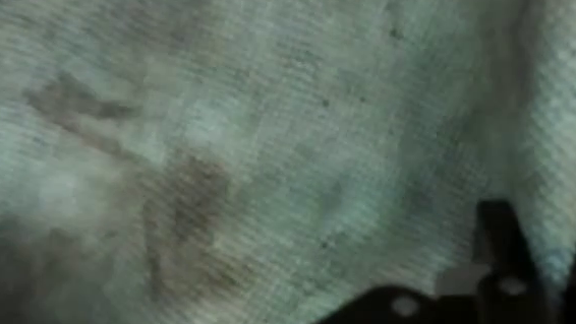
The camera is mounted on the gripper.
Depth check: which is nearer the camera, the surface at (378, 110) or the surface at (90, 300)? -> Pretty sure it's the surface at (378, 110).
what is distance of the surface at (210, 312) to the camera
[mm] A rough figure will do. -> That's 177 millimeters.
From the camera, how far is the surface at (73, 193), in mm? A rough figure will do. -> It's about 176 millimeters away.
